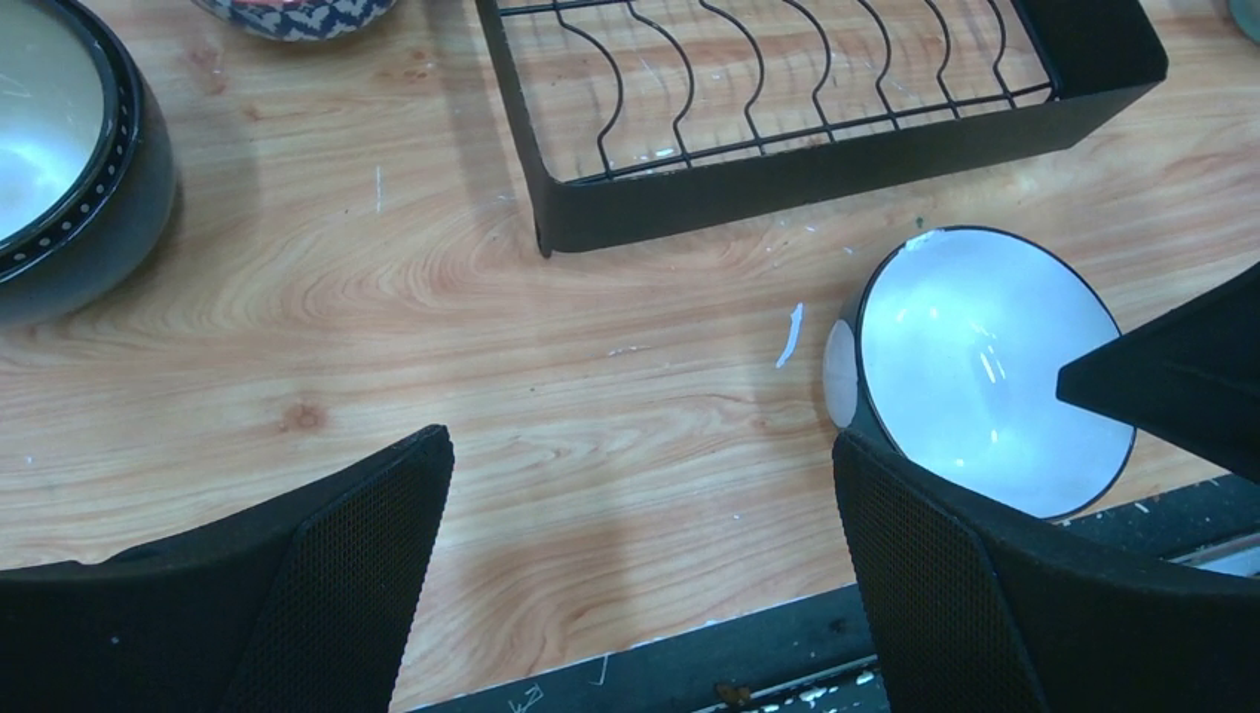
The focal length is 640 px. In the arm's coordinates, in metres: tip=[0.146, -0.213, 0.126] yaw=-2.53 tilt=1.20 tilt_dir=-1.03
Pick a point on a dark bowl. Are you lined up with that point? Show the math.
Dark bowl: at (103, 137)
Going straight down, the gripper lands at: (590, 498)
Offset right in the image: about -0.164 m
Offset up in the image: about 0.097 m
Image right, in the arm's axes = (cos(yaw), sin(yaw)) = (cos(-2.53), sin(-2.53)) = (-0.819, -0.574)
Image up, in the arm's axes = (-sin(yaw), cos(yaw)) = (0.574, -0.819)
Move = offset right * image right + offset up * image up = -0.164 * (-0.819, -0.574) + 0.097 * (0.574, -0.819) = (0.190, 0.015) m
Target = tip + move = (0.146, -0.213) + (0.190, 0.015) = (0.336, -0.198) m
Length of the move = sqrt(0.190^2 + 0.015^2) = 0.191 m
Lined up (within 0.02 m)? 0.191 >= 0.02, so no
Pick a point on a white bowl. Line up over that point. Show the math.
White bowl: at (978, 312)
Going straight down, the gripper lands at: (590, 498)
Offset right in the image: about 0.151 m
Offset up in the image: about 0.075 m
Image right, in the arm's axes = (cos(yaw), sin(yaw)) = (cos(-2.53), sin(-2.53)) = (-0.819, -0.574)
Image up, in the arm's axes = (-sin(yaw), cos(yaw)) = (0.574, -0.819)
Move = offset right * image right + offset up * image up = 0.151 * (-0.819, -0.574) + 0.075 * (0.574, -0.819) = (-0.081, -0.148) m
Target = tip + move = (0.146, -0.213) + (-0.081, -0.148) = (0.065, -0.361) m
Length of the move = sqrt((-0.081)^2 + (-0.148)^2) = 0.169 m
Lined up before the move (within 0.02 m)? 0.169 >= 0.02, so no
